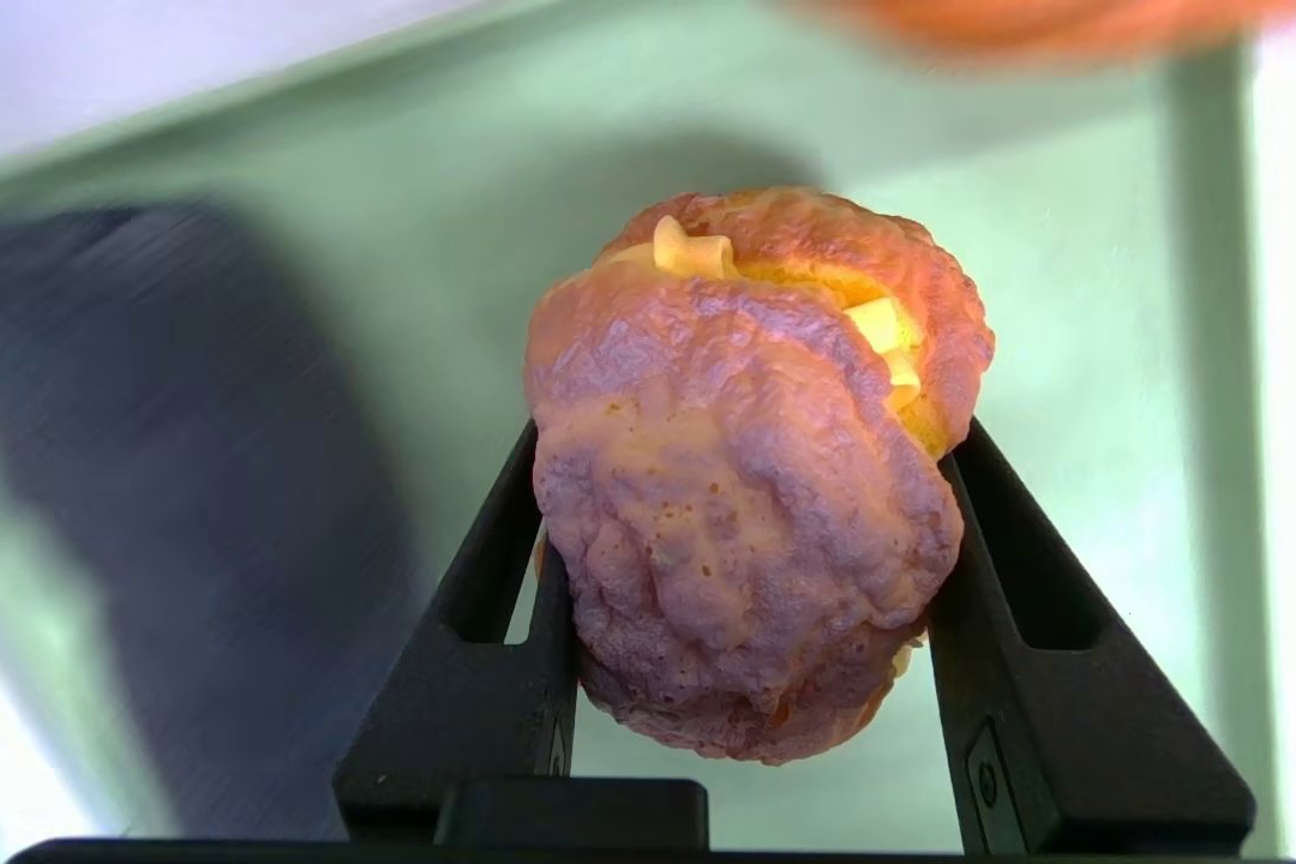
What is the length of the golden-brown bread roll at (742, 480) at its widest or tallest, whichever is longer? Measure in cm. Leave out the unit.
7.7
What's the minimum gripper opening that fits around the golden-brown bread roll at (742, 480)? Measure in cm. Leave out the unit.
5.0
